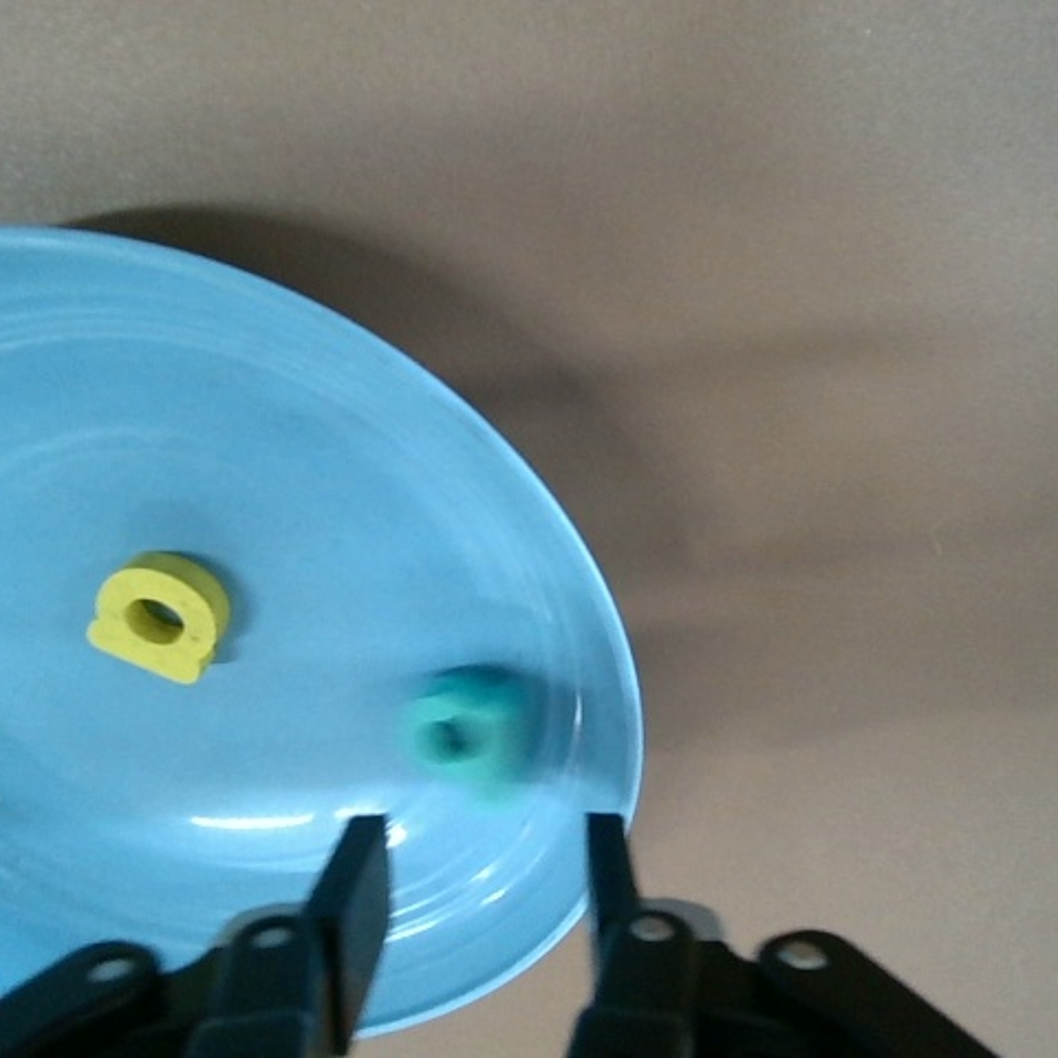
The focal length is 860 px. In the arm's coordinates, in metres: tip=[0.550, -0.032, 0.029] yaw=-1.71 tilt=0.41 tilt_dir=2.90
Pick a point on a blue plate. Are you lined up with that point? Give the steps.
Blue plate: at (60, 402)
Spot straight below the gripper: (497, 773)
Error right in the picture ≈ -0.078 m
Error up in the picture ≈ 0.082 m
Picture right, in the arm's axes = (cos(yaw), sin(yaw)) = (cos(-1.71), sin(-1.71)) = (-0.139, -0.990)
Picture up, in the arm's axes = (-sin(yaw), cos(yaw)) = (0.990, -0.139)
Move = error right × picture right + error up × picture up = -0.078 × (-0.139, -0.990) + 0.082 × (0.990, -0.139) = (0.092, 0.066) m
Goal = tip + move = (0.550, -0.032) + (0.092, 0.066) = (0.642, 0.034) m
Distance to move = √(0.092² + 0.066²) = 0.113 m
Lined up (within 0.02 m)? 0.113 ≥ 0.02, so no
